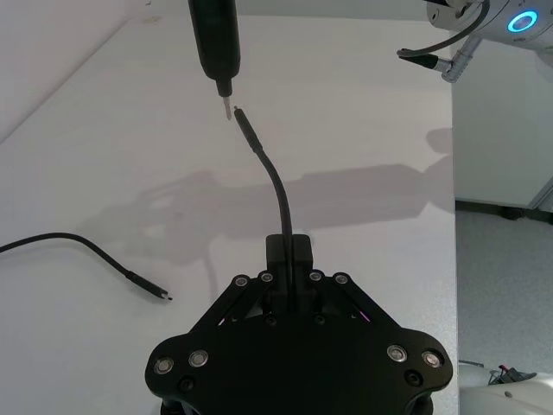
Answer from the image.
Operator: So how far away from us is the point at column 190, row 317 in this picture?
A: 25 centimeters B: 52 centimeters
Robot: A
Operator: How much distance separates the camera from the white table at pixel column 389, row 217?
A: 29 centimeters B: 45 centimeters
Robot: A
Operator: When you look at this picture and think about how far things are from the camera, which would you say is nearer, the point at column 368, row 274 or the point at column 156, row 191?
A: the point at column 156, row 191 B: the point at column 368, row 274
Robot: B
